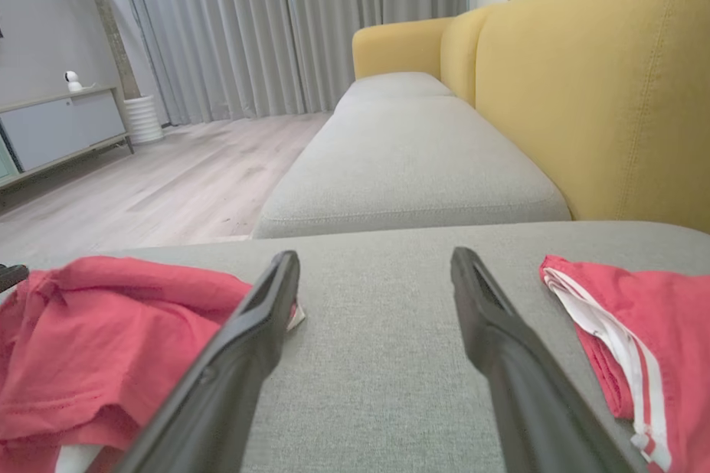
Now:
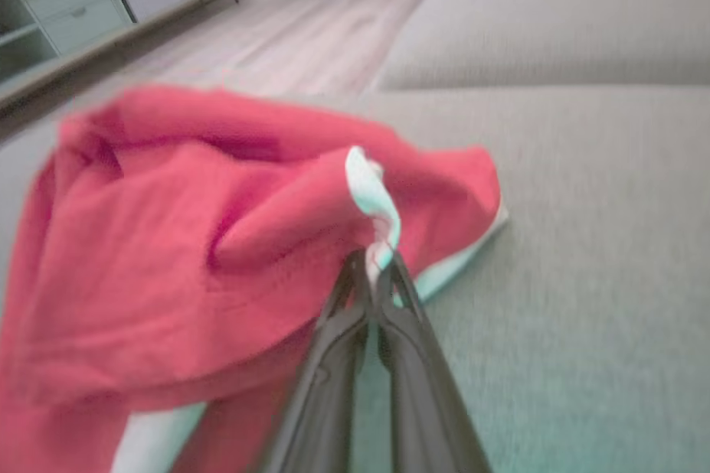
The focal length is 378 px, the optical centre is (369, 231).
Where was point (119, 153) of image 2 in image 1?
[66, 295]
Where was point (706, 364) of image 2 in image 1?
[384, 374]
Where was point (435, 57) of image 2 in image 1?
[293, 212]
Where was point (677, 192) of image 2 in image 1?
[396, 292]
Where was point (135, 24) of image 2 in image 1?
[21, 174]
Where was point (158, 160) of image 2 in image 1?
[91, 301]
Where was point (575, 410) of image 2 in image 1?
[319, 406]
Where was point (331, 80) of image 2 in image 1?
[223, 221]
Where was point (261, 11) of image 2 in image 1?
[156, 160]
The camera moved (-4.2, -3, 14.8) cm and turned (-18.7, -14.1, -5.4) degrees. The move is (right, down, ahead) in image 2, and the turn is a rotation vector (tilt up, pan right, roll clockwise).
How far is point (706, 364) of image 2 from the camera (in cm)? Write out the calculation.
Match in image 1: (384, 374)
Lens distortion: too large to triangulate
Estimated depth ≈ 12.3 cm
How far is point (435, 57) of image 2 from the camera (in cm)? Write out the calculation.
Match in image 1: (293, 212)
Lens distortion: small
With the camera's turn undone = (293, 212) rotated by (18.7, 14.1, 5.4) degrees = (394, 79)
Disparity in x = 394 - 435 = -41 px
Pixels from centre = 394 - 369 = 25 px
Depth = (focal length * move right - pixels from centre * move ahead) / disparity = (378 * (-4.2) - 25 * 14.8) / (-41) = (-1587.6 - 370) / (-41) = -1957.6 / (-41) = 47.7 cm
